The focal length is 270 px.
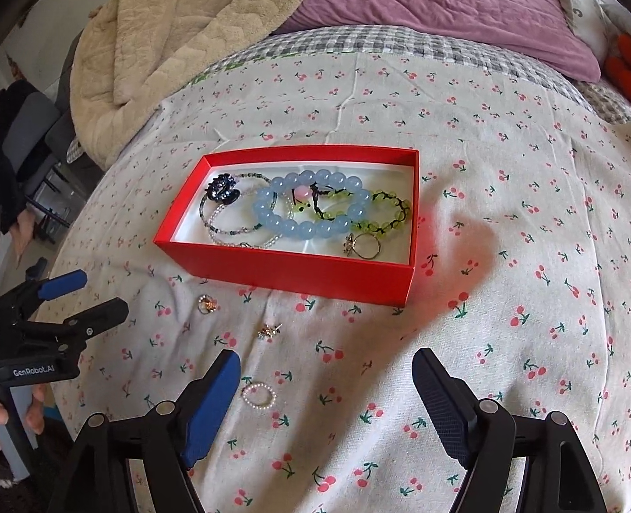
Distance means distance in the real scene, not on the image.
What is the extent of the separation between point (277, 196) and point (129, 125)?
0.556 metres

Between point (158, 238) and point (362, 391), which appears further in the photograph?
point (158, 238)

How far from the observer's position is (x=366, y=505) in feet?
0.344

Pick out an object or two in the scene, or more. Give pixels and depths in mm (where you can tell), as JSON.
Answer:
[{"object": "purple pillow", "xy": [435, 8]}, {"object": "cherry-print sheet", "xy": [522, 201], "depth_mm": 189}, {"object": "grey checked cover", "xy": [369, 44]}, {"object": "beige fleece blanket", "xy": [172, 52]}]

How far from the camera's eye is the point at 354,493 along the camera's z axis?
0.366 feet

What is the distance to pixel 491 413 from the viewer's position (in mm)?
59

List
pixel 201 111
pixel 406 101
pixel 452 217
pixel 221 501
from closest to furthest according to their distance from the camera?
pixel 221 501 → pixel 452 217 → pixel 406 101 → pixel 201 111

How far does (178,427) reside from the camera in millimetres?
61

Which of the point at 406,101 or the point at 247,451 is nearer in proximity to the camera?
the point at 247,451

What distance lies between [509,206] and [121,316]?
320 mm

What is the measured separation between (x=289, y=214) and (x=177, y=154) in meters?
0.253

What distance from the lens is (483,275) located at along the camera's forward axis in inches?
5.67

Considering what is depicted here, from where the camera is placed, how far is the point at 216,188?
0.622 feet

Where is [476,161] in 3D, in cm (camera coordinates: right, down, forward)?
(15.0, -9.4, 21.3)

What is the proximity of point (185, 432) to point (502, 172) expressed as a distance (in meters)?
0.294

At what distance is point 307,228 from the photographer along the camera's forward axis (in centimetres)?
16.5

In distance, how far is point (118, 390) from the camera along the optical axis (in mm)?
172

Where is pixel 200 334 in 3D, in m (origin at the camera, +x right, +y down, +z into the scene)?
(-0.091, 0.059, 0.191)
